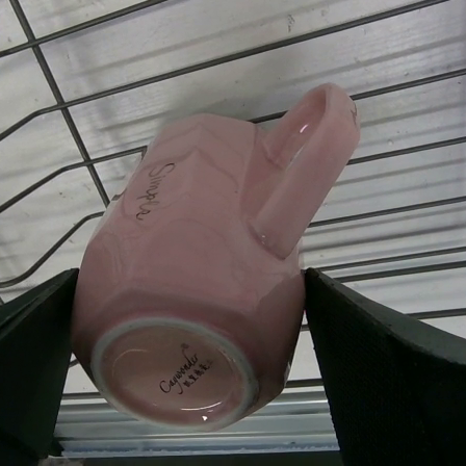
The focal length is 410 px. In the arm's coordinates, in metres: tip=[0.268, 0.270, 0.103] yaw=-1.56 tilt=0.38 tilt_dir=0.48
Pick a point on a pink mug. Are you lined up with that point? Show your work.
Pink mug: pixel (189, 304)
Going straight down, the gripper lands at: (190, 271)
Gap right in the picture ~ 0.008 m
Gap up in the picture ~ 0.023 m (measured in the arm's xy plane; from this camera angle, the point appears below the landing spot)
Picture right, in the arm's axes = (cos(yaw), sin(yaw)) = (cos(-1.56), sin(-1.56)) = (0.011, -1.000)
Picture up, in the arm's axes = (-sin(yaw), cos(yaw)) = (1.000, 0.011)
Move = gap right * picture right + gap up * picture up = 0.008 * (0.011, -1.000) + 0.023 * (1.000, 0.011) = (0.023, -0.008) m
Goal = tip + move = (0.268, 0.270) + (0.023, -0.008) = (0.291, 0.262) m
Length of the move = sqrt(0.023**2 + (-0.008)**2) = 0.024 m
Lined up (within 0.02 m)? 0.024 >= 0.02, so no
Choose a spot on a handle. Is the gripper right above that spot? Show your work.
Handle: pixel (312, 143)
Going straight down, the gripper lands at: (190, 271)
Gap right in the picture ~ 0.037 m
Gap up in the picture ~ 0.049 m
Picture right, in the arm's axes = (cos(yaw), sin(yaw)) = (cos(-1.56), sin(-1.56)) = (0.011, -1.000)
Picture up, in the arm's axes = (-sin(yaw), cos(yaw)) = (1.000, 0.011)
Move = gap right * picture right + gap up * picture up = 0.037 * (0.011, -1.000) + 0.049 * (1.000, 0.011) = (0.049, -0.036) m
Goal = tip + move = (0.268, 0.270) + (0.049, -0.036) = (0.317, 0.234) m
Length of the move = sqrt(0.049**2 + (-0.036)**2) = 0.061 m
Lined up (within 0.02 m)? 0.061 >= 0.02, so no
